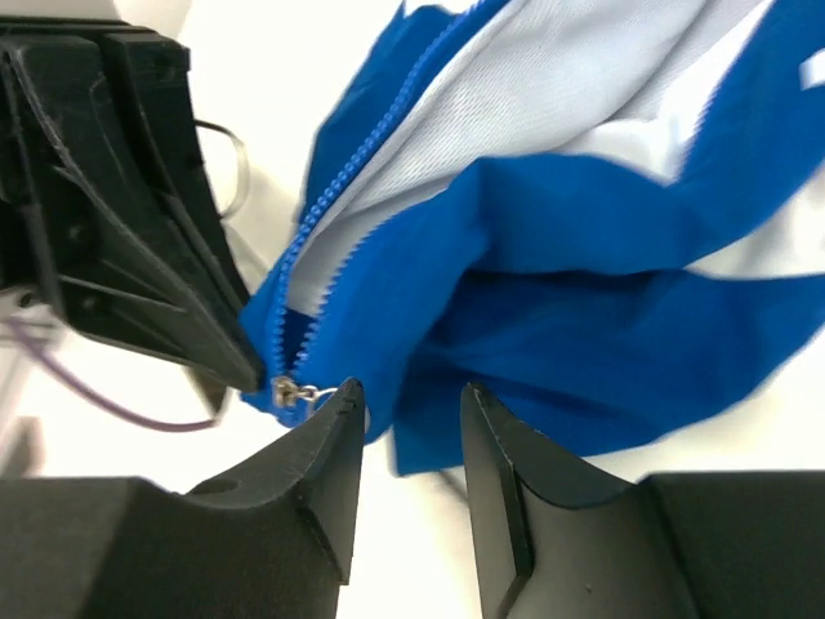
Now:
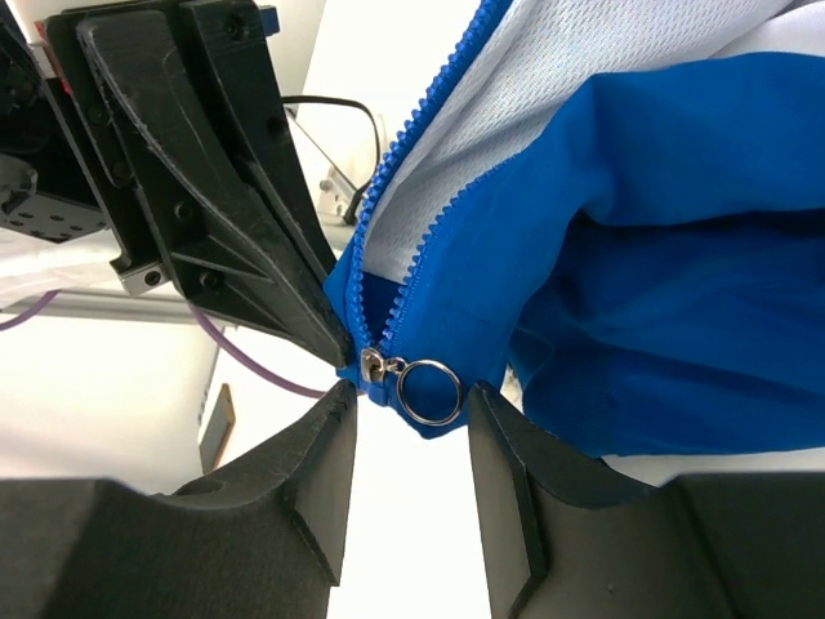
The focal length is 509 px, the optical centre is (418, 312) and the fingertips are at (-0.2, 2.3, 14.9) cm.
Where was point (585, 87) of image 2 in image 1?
[474, 165]
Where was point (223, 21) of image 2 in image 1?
[152, 59]
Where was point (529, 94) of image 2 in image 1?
[429, 166]
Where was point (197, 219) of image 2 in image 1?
[94, 243]
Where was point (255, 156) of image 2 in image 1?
[174, 189]
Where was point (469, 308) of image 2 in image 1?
[375, 342]
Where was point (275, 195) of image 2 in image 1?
[193, 228]
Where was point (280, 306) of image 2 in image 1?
[186, 334]
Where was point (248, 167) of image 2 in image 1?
[165, 198]
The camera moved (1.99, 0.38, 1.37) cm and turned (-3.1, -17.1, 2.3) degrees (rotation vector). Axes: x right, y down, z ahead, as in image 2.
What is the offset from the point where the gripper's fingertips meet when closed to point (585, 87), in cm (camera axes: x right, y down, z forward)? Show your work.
In image 1: (474, 165)
Lens distortion: small
Corrected for the turn = (474, 165) rotated by (3.1, 17.1, -2.3) degrees = (633, 115)
Shift in x = 633 − 585 = 48 px
Pixels from centre = 633 − 418 = 215 px
Depth = (focal length × move right − pixels from centre × move ahead) ÷ shift = (509 × 1.99 − 215 × 1.37) ÷ 48 = (1012.91 − 294.55) ÷ 48 = 718.36 ÷ 48 = 15.0 cm
Right of the camera = (x − centre x) × depth ÷ focal length = (585 − 418) × 15.0 ÷ 509 = 4.9 cm
Down from the camera = (y − centre y) × depth ÷ focal length = (87 − 312) × 15.0 ÷ 509 = -6.6 cm
From the fingertips = (right, down, depth) − fingertips = (4.9, -6.6, 15.0) − (-0.2, 2.3, 14.9) = (5.1, -8.9, 0.1) cm
Is that point where the fingertips would close? no
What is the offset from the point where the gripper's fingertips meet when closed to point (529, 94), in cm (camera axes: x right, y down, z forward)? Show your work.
In image 1: (429, 166)
Lens distortion: small
Corrected for the turn = (429, 166) rotated by (3.1, 17.1, -2.3) degrees = (581, 123)
Shift in x = 581 − 529 = 52 px
Pixels from centre = 581 − 418 = 163 px
Depth = (focal length × move right − pixels from centre × move ahead) ÷ shift = (509 × 1.99 − 163 × 1.37) ÷ 52 = (1012.91 − 223.31) ÷ 52 = 789.6 ÷ 52 = 15.2 cm
Right of the camera = (x − centre x) × depth ÷ focal length = (529 − 418) × 15.2 ÷ 509 = 3.3 cm
Down from the camera = (y − centre y) × depth ÷ focal length = (94 − 312) × 15.2 ÷ 509 = -6.5 cm
From the fingertips = (right, down, depth) − fingertips = (3.3, -6.5, 15.2) − (-0.2, 2.3, 14.9) = (3.5, -8.8, 0.3) cm
Is that point where the fingertips would close? no
